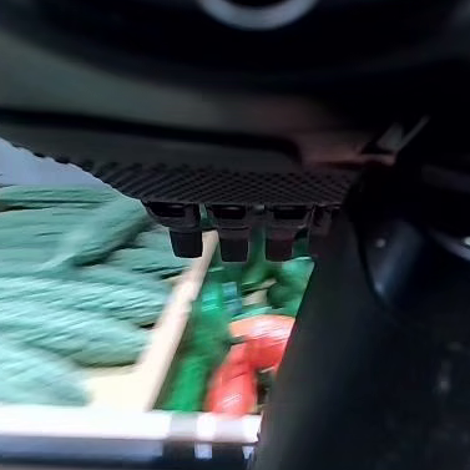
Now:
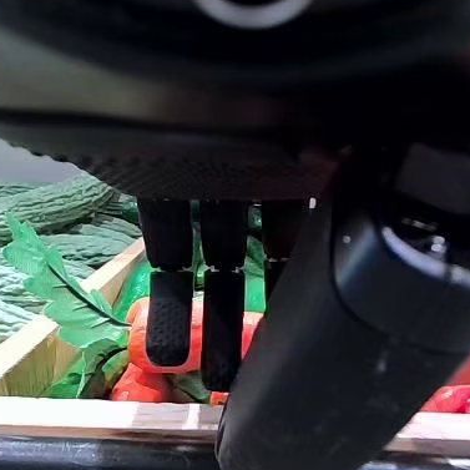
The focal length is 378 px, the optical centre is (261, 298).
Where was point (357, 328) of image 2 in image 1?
on the gripper
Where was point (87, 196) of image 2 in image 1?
hidden
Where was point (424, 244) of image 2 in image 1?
on the gripper
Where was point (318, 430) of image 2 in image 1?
on the gripper
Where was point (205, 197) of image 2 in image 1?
on the gripper
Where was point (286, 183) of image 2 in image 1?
on the gripper
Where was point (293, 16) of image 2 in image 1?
on the gripper
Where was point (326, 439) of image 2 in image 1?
on the gripper
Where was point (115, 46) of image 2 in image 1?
on the gripper
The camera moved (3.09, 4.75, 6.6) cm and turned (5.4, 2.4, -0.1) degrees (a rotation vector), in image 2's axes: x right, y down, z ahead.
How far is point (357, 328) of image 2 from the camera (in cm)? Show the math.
In image 1: it moves with the camera, so can't triangulate
Depth ≈ 5.5 cm
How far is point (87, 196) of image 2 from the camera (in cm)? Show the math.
In image 1: hidden, so can't triangulate
Depth ≈ 44.9 cm
